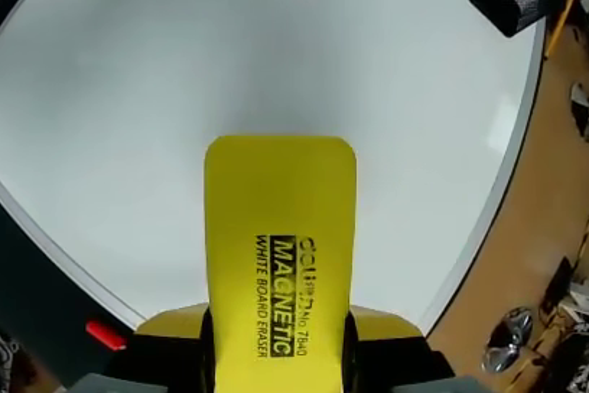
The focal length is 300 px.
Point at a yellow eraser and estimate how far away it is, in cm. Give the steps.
Position in the image: (279, 192)
Edges: (208, 275), (350, 275)
Size in pixels = 350 - 208 = 142 px
Real size ≈ 4.5 cm
Distance = focal length × real size / size in pixels = 300 × 4.5 / 142 = 9.5 cm
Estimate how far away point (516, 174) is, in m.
0.25
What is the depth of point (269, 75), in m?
0.24
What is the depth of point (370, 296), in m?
0.23
